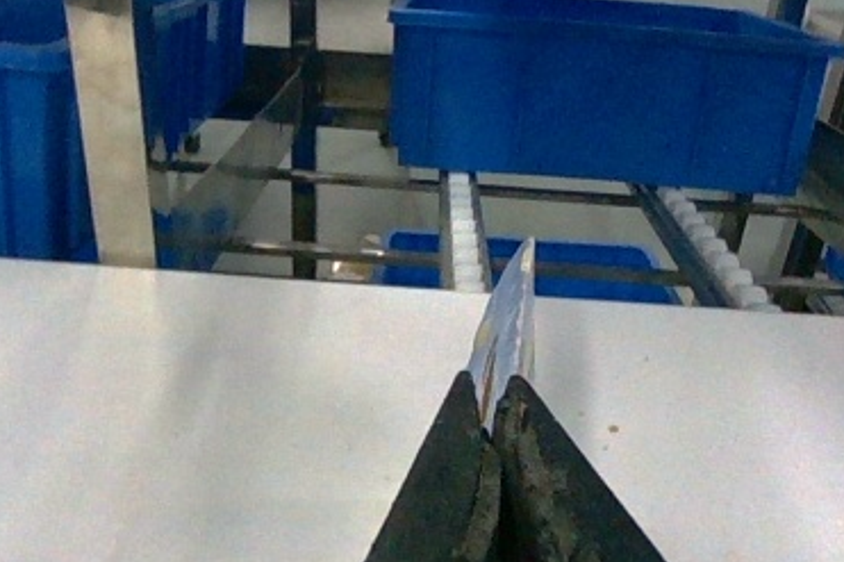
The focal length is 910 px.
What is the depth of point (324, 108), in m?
1.290
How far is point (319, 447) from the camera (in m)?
0.450
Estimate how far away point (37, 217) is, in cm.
63.3
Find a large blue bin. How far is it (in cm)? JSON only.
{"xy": [512, 80], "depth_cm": 95.4}
